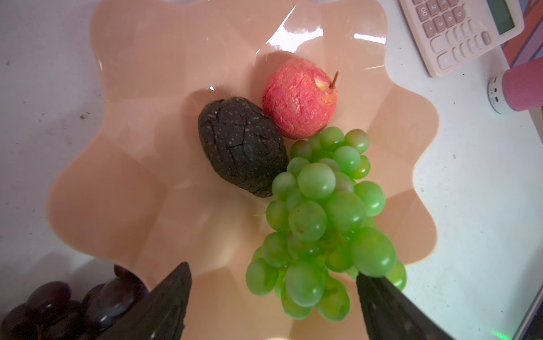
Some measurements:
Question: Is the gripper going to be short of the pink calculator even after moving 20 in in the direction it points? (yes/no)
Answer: no

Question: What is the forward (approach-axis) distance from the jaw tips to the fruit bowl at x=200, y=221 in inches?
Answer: 2.1 in

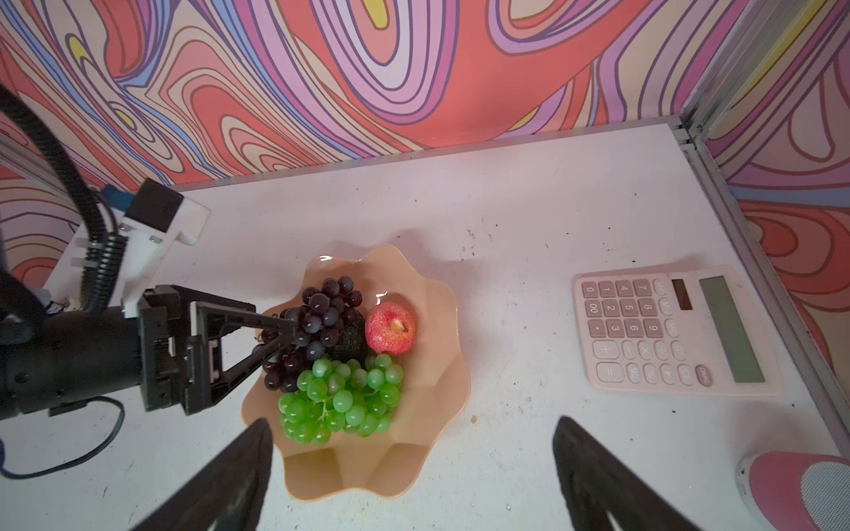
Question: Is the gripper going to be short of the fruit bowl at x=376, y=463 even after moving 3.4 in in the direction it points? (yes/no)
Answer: yes

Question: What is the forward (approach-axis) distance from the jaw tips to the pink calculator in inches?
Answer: 7.8 in

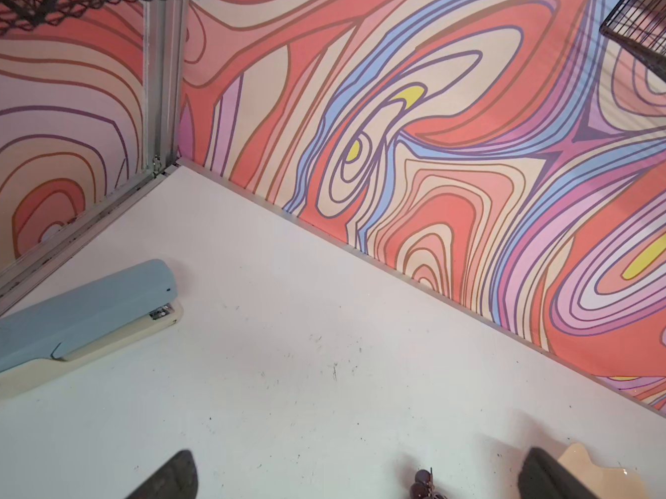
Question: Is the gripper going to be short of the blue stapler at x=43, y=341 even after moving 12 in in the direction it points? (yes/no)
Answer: no

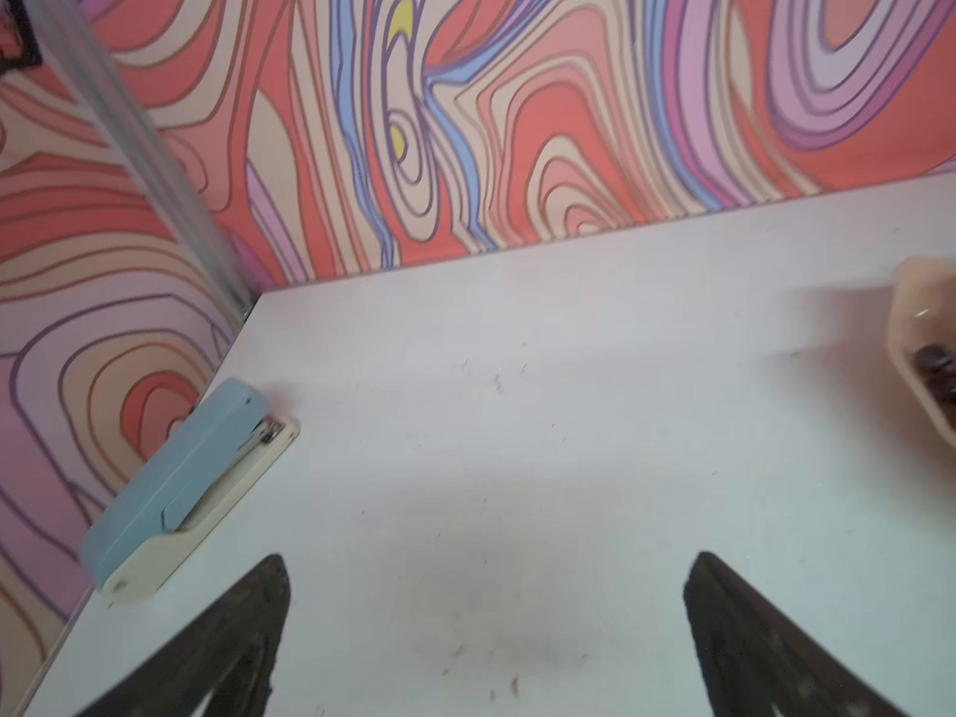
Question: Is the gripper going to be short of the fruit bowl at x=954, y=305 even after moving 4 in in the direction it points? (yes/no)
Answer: yes

